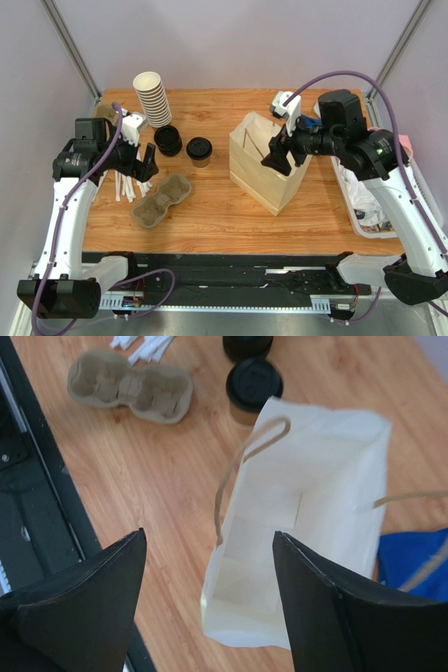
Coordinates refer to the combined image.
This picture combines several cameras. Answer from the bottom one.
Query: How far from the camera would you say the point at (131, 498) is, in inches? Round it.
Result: approximately 20 inches
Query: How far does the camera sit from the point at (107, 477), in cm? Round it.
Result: approximately 52 centimeters
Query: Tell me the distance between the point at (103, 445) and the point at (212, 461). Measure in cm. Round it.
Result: approximately 20 centimeters
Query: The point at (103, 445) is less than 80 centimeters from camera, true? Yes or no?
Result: yes
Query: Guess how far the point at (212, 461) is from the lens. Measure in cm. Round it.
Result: approximately 53 centimeters
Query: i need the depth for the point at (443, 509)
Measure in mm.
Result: approximately 544 millimeters
